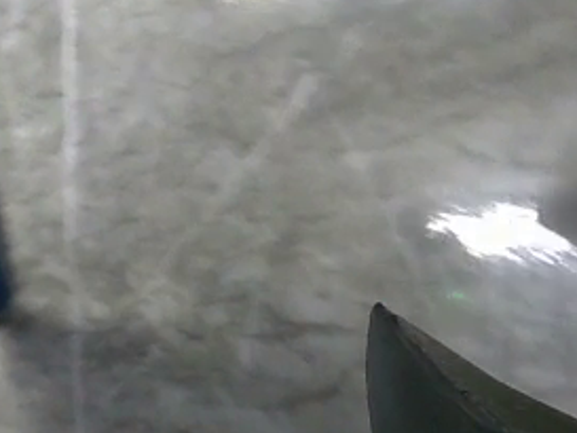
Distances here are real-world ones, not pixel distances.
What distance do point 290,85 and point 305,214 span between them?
32 millimetres

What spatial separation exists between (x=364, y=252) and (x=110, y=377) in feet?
0.388

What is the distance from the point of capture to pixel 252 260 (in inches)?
8.64

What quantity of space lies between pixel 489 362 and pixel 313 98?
0.070 metres

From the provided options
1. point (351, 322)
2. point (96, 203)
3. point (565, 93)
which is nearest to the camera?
point (565, 93)

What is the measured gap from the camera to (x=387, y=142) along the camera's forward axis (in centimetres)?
18.5

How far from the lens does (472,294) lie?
0.185m

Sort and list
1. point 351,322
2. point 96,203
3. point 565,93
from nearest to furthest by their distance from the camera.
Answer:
point 565,93 < point 351,322 < point 96,203

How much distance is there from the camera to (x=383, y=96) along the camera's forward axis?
18.3 cm

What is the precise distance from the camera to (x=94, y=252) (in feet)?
0.849

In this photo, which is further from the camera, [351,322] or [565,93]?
[351,322]

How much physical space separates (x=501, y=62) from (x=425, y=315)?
0.197 ft

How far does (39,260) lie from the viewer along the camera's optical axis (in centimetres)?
27.8

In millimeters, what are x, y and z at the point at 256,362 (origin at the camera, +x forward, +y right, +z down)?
(230, -9, 40)

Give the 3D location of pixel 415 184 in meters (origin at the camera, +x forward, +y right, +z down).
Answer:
(0.185, 0.027, -0.007)

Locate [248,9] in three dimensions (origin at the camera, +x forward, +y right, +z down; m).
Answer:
(0.196, -0.010, -0.049)

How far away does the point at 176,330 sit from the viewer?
0.246 metres

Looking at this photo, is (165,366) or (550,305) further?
(165,366)

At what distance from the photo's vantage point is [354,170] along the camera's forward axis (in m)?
0.192

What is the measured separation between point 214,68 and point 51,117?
0.070 m

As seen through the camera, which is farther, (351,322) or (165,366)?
(165,366)

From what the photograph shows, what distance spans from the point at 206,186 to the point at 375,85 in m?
0.060

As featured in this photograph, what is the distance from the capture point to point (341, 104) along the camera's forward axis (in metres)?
0.189
